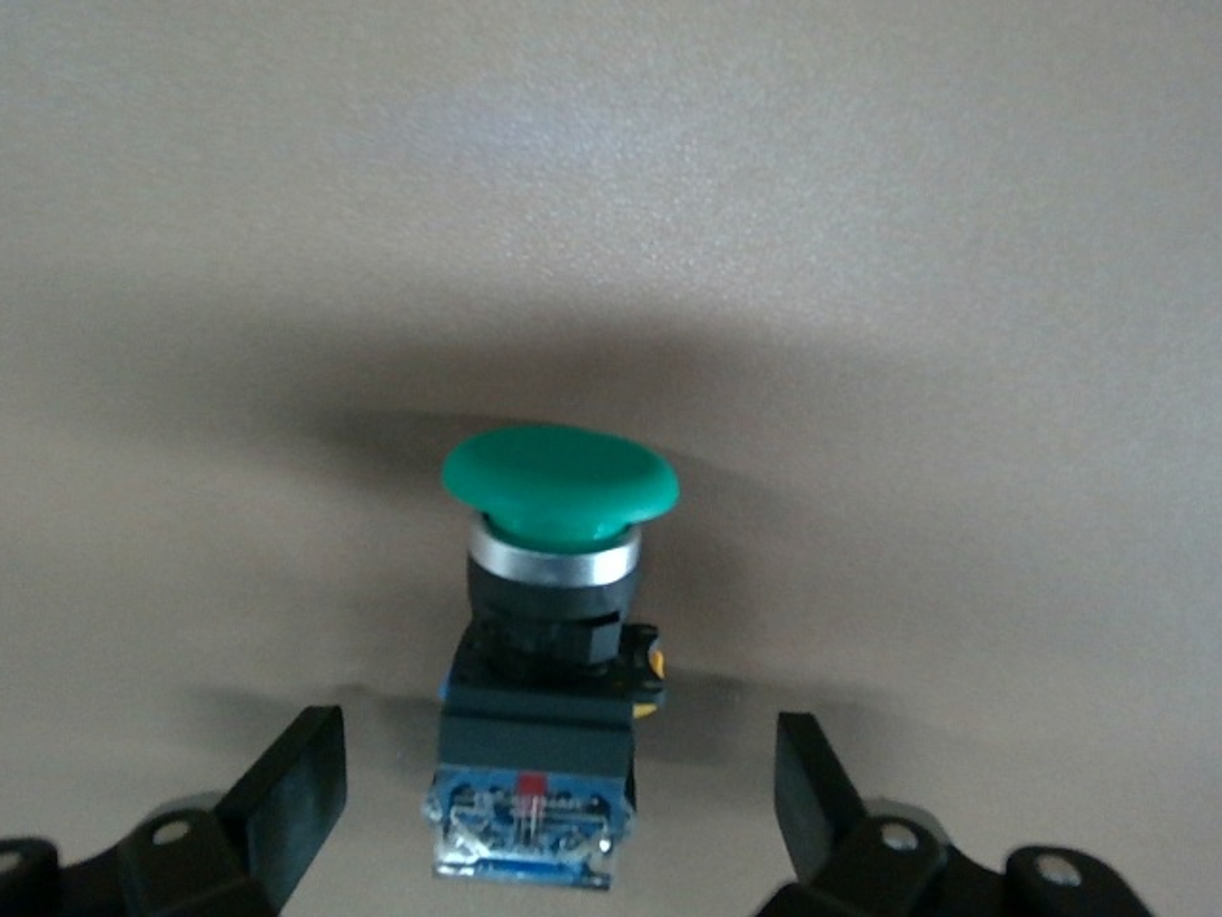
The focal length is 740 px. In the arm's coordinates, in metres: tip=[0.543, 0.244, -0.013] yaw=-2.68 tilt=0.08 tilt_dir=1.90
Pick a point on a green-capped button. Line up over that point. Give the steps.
Green-capped button: pixel (560, 575)
Where the gripper would land: (567, 730)
Error right in the image ~ 0.003 m
Error up in the image ~ 0.051 m
Image right, in the arm's axes = (cos(yaw), sin(yaw)) = (cos(-2.68), sin(-2.68)) = (-0.895, -0.445)
Image up, in the arm's axes = (-sin(yaw), cos(yaw)) = (0.445, -0.895)
Move = error right * image right + error up * image up = 0.003 * (-0.895, -0.445) + 0.051 * (0.445, -0.895) = (0.020, -0.047) m
New position = tip + move = (0.543, 0.244) + (0.020, -0.047) = (0.563, 0.197) m
Distance to move = sqrt(0.020**2 + (-0.047)**2) = 0.051 m
Lined up already (within 0.02 m)? 0.051 >= 0.02, so no
